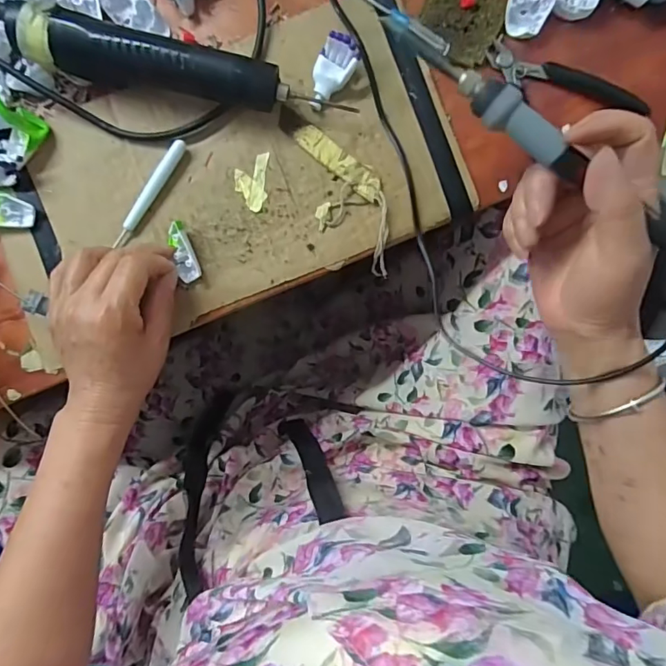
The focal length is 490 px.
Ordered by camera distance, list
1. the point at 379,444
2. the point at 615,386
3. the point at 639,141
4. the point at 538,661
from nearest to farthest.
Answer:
the point at 538,661
the point at 639,141
the point at 615,386
the point at 379,444

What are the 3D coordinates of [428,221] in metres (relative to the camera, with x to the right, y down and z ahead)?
(0.074, -0.087, 0.389)

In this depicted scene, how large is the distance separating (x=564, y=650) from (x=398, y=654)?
0.193ft

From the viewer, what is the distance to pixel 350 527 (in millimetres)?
306

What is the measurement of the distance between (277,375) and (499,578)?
0.457 m

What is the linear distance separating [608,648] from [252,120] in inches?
15.23

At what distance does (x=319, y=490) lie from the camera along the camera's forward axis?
1.276 ft

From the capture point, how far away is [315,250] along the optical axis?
39.2 cm

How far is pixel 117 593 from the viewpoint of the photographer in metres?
0.426

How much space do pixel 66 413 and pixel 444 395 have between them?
1.033 feet

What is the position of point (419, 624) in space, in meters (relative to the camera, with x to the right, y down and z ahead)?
(0.033, 0.111, 0.190)

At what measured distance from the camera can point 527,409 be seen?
1.476 feet

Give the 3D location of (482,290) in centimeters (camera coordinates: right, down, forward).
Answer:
(13.5, -3.9, 45.2)

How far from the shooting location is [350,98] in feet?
1.269

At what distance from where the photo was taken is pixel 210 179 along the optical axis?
0.392 m

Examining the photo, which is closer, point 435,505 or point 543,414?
point 435,505

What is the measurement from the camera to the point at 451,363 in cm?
46.7

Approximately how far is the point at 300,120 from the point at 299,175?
0.139ft

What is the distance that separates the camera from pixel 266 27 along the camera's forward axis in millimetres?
387

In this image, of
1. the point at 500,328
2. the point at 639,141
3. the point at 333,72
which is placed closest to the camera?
the point at 639,141

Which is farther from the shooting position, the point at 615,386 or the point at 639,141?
the point at 615,386

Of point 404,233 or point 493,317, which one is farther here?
point 493,317

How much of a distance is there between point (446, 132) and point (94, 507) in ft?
1.238
